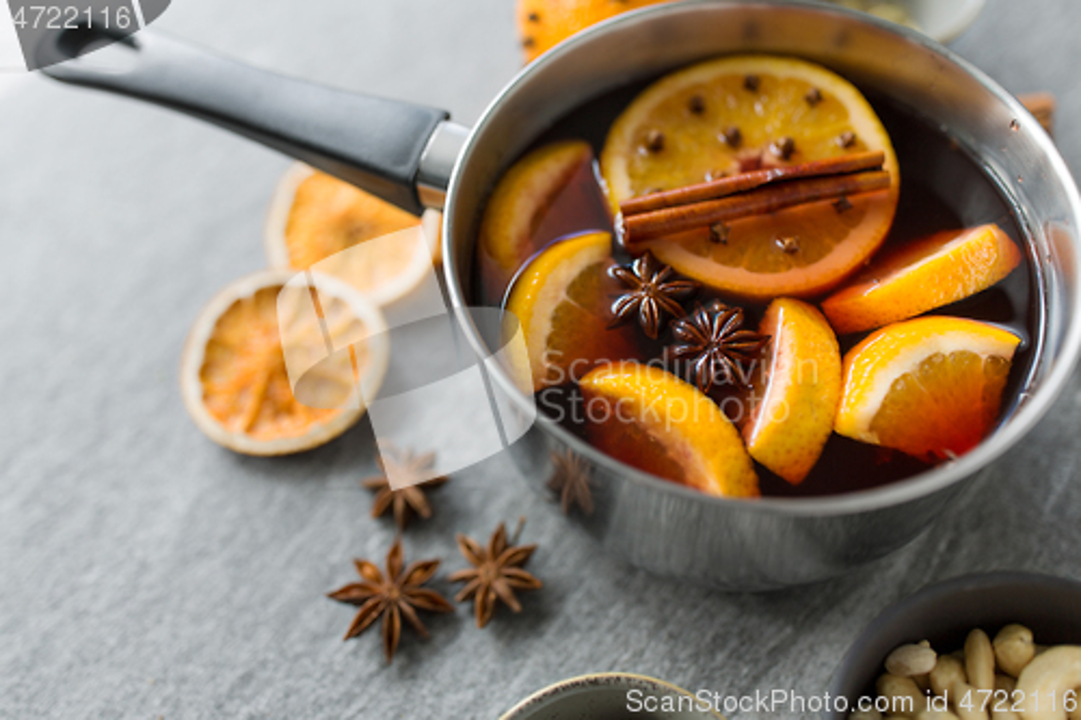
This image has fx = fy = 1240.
> 0.5 inches of clearance, enough for the star anise at column 392, row 597?
No
> Can u tell how long the cinnamon stick at column 749, row 204 is
Reply in plain English.
Somewhere around 2.8 inches.
> How far back from the lens is the small bowl at column 608, row 699? Reply in plain English.
Depth: 12.3 inches.
